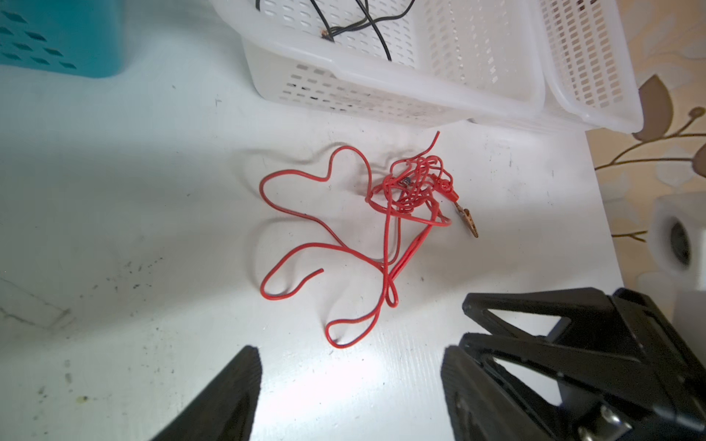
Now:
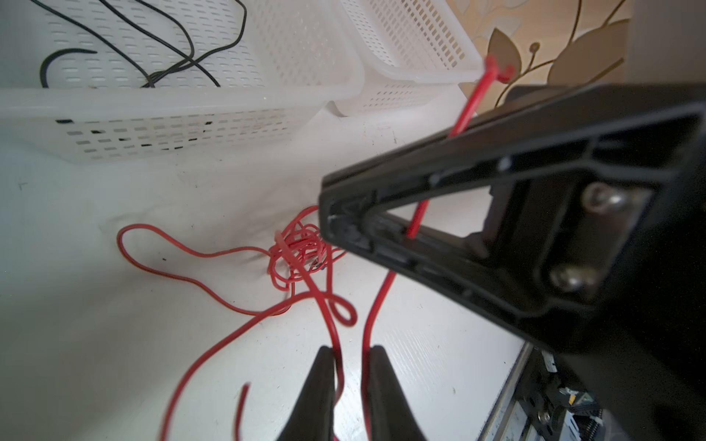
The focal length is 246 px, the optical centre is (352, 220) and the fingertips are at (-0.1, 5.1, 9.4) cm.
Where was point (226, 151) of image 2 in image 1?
[370, 125]
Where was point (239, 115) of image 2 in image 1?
[416, 102]
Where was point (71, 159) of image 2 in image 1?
[263, 92]
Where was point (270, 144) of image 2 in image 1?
[405, 130]
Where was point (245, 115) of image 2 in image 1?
[420, 103]
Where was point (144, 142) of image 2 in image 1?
[327, 98]
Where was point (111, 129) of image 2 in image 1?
[322, 82]
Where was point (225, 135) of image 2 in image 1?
[385, 112]
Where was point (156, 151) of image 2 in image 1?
[324, 107]
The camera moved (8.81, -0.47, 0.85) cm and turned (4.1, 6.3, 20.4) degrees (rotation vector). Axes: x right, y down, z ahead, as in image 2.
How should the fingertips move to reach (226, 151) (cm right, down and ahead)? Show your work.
In image 1: (370, 125)
Lens distortion: small
Corrected for the turn = (370, 125) rotated by (-4.1, -6.3, -20.4) degrees = (313, 148)
Parallax in x = 313 - 226 = 87 px
Pixels from centre = 313 - 352 = -39 px
Depth = (focal length * move right - pixels from centre * move ahead) / parallax = (246 * 8.81 - (-39) * 0.85) / 87 = (2167.26 - (-33.15)) / 87 = 2200.41 / 87 = 25.3 cm
Right of the camera ≈ -13.0 cm
Down from the camera ≈ -6.6 cm
Offset = (right, down, depth) - fingertips = (-13.0, -6.6, 25.3) - (-0.1, 5.1, 9.4) = (-12.9, -11.7, 15.9) cm
Between the fingers? no
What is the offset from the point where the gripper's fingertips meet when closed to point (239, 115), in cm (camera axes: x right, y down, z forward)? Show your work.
In image 1: (416, 102)
Lens distortion: small
Corrected for the turn = (416, 102) rotated by (-4.1, -6.3, -20.4) degrees = (347, 115)
Parallax in x = 347 - 239 = 108 px
Pixels from centre = 347 - 352 = -5 px
Depth = (focal length * move right - pixels from centre * move ahead) / parallax = (246 * 8.81 - (-5) * 0.85) / 108 = (2167.26 - (-4.25)) / 108 = 2171.51 / 108 = 20.1 cm
Right of the camera ≈ -9.2 cm
Down from the camera ≈ -8.0 cm
Offset = (right, down, depth) - fingertips = (-9.2, -8.0, 20.1) - (-0.1, 5.1, 9.4) = (-9.1, -13.1, 10.7) cm
Between the fingers? no
